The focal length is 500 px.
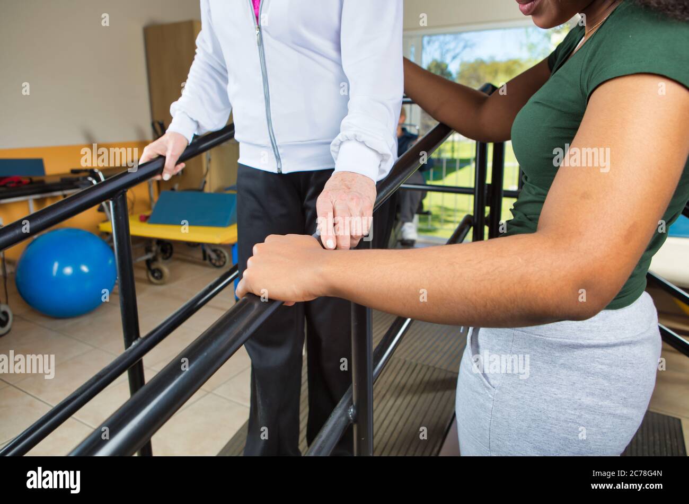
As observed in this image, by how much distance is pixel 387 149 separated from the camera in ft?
3.12

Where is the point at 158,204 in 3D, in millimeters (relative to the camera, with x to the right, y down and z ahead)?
(-1734, -440, 4645)

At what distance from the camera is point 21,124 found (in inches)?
187

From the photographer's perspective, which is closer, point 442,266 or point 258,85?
point 442,266

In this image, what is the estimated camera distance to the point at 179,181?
596 cm

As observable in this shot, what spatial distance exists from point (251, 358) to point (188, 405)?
1.38m

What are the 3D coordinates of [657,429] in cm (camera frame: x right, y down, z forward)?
(124, 70, 197)

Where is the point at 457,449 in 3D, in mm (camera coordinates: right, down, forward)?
(398, 695, 1749)

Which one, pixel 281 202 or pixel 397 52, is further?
pixel 281 202

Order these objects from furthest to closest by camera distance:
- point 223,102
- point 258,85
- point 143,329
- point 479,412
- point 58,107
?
point 58,107
point 143,329
point 223,102
point 258,85
point 479,412

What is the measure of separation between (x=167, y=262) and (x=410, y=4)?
4049mm

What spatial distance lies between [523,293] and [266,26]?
82cm

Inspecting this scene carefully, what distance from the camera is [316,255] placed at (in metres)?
0.63

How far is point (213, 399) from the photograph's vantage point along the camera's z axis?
2.54 m

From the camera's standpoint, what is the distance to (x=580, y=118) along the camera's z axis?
682mm

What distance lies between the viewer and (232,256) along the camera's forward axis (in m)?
4.63

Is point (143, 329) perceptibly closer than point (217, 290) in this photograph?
No

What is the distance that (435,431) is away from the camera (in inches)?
73.8

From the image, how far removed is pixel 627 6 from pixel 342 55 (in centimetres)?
55

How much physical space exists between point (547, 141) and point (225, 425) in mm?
2059

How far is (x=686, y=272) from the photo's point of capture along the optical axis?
9.49 feet

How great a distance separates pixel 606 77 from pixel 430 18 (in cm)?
583

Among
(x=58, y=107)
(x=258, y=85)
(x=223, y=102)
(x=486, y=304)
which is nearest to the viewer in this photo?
(x=486, y=304)
